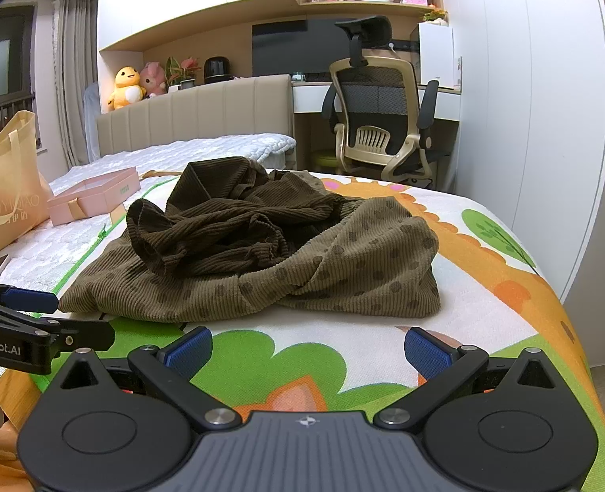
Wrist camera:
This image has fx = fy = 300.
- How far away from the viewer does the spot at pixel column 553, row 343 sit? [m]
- 0.181 meters
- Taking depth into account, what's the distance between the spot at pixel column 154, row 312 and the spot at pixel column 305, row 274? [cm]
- 13.6 centimeters
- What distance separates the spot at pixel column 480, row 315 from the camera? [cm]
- 22.8 centimeters
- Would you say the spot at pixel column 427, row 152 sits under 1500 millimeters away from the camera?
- yes
